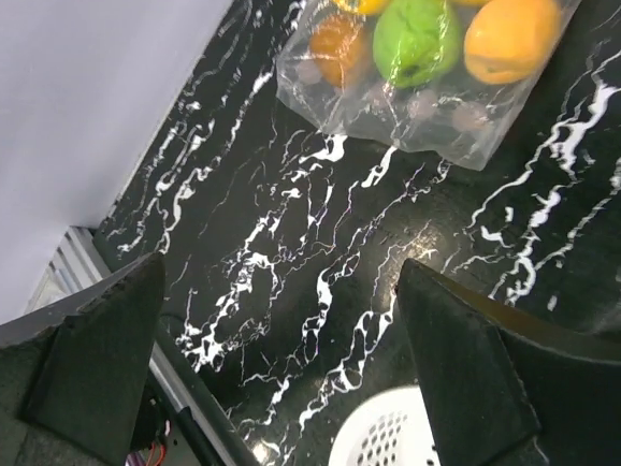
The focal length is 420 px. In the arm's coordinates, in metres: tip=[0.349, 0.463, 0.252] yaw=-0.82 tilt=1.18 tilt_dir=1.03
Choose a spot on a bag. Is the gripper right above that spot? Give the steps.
Bag: pixel (419, 52)
Spot straight below the gripper: (440, 288)
Gap right in the picture ≈ 0.017 m (measured in the arm's xy plane; from this camera angle, the point appears left of the landing spot)
Gap up in the picture ≈ 0.171 m
Picture right, in the arm's axes = (cos(yaw), sin(yaw)) = (cos(-0.82), sin(-0.82)) = (0.682, -0.731)
Picture up, in the arm's axes = (-sin(yaw), cos(yaw)) = (0.731, 0.682)
Move = gap right × picture right + gap up × picture up = 0.017 × (0.682, -0.731) + 0.171 × (0.731, 0.682) = (0.137, 0.104) m
New position = tip + move = (0.349, 0.463) + (0.137, 0.104) = (0.486, 0.567) m
Distance to move = √(0.137² + 0.104²) = 0.172 m
Lined up (within 0.02 m)? 0.172 ≥ 0.02, so no
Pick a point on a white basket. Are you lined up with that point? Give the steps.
White basket: pixel (388, 433)
Spot straight below the gripper: (440, 288)
Gap right in the picture ≈ -0.037 m
Gap up in the picture ≈ -0.105 m
Picture right, in the arm's axes = (cos(yaw), sin(yaw)) = (cos(-0.82), sin(-0.82)) = (0.682, -0.731)
Picture up, in the arm's axes = (-sin(yaw), cos(yaw)) = (0.731, 0.682)
Move = gap right × picture right + gap up × picture up = -0.037 × (0.682, -0.731) + (-0.105) × (0.731, 0.682) = (-0.102, -0.045) m
New position = tip + move = (0.349, 0.463) + (-0.102, -0.045) = (0.247, 0.418) m
Distance to move = √((-0.102)² + (-0.045)²) = 0.111 m
Lined up (within 0.02 m)? 0.111 ≥ 0.02, so no
